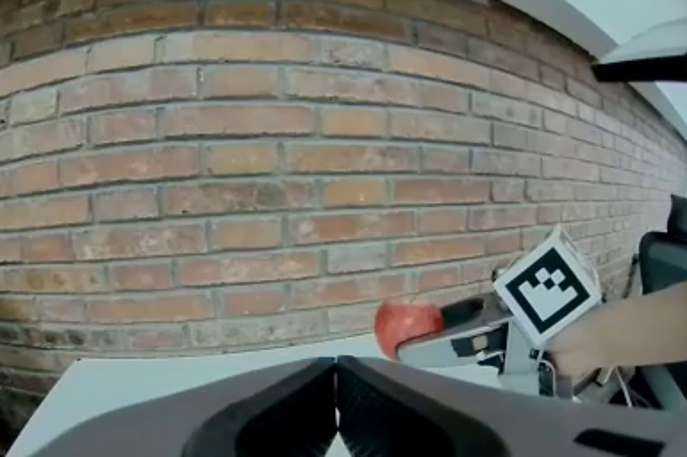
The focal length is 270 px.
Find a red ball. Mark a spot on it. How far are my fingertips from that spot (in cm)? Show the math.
Where the fingertips would meet: at (354, 358), depth ≈ 11.0 cm
Red ball: at (400, 324), depth ≈ 27.0 cm
Ahead = object depth − fingertip depth = 27.0 − 11.0 = 16.0 cm
Right of the fingertips ≈ 6.0 cm
Down from the fingertips ≈ 4.0 cm
Straight-line distance = √(ahead² + right² + down²) = √(16.0² + 6.0² + 4.0²) = 17.5 cm
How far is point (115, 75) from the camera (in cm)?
30.2
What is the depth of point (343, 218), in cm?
45.1
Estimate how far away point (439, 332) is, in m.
0.238
